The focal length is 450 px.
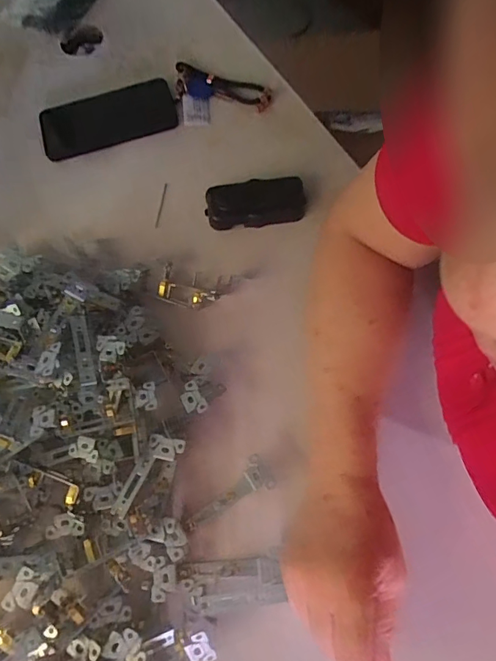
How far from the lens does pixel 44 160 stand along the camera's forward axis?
547 mm

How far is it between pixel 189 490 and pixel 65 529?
0.11 metres

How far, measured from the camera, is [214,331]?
44.9cm

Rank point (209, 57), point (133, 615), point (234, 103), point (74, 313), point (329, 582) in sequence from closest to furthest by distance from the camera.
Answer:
point (329, 582) < point (133, 615) < point (74, 313) < point (234, 103) < point (209, 57)

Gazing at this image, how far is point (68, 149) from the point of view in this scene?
628mm

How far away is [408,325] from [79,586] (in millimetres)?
363

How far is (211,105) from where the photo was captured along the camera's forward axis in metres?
0.57

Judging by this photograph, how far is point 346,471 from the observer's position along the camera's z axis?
0.35 m

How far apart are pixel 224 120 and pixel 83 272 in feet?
0.85

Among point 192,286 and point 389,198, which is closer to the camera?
point 389,198

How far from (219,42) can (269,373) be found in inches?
22.19

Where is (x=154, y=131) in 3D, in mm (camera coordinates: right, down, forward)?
(-116, -247, 553)

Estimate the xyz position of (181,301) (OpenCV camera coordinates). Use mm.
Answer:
(-70, -30, 468)

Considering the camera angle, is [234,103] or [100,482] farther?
[234,103]

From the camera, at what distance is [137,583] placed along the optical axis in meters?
0.37

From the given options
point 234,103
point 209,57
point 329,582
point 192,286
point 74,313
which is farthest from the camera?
point 209,57

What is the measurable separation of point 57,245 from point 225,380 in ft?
0.85

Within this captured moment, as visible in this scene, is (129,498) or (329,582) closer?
(329,582)

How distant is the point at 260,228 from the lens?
491 millimetres

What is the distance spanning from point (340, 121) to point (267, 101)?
18.51 inches

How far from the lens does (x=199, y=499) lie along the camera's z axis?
40.2cm

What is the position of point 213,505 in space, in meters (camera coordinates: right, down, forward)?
(-0.031, 0.158, 0.401)

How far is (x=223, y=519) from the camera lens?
398 mm
